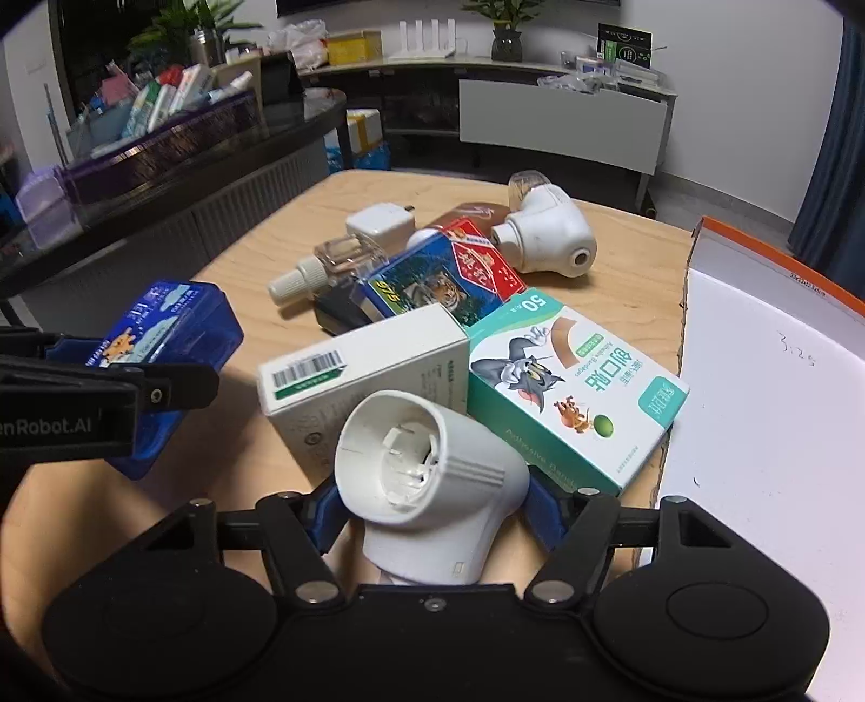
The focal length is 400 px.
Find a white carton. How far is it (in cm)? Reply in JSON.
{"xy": [367, 372], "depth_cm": 13.3}
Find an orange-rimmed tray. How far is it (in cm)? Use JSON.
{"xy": [773, 432], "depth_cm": 17.0}
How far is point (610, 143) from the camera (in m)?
0.94
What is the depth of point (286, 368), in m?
0.14
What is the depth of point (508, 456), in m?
0.11
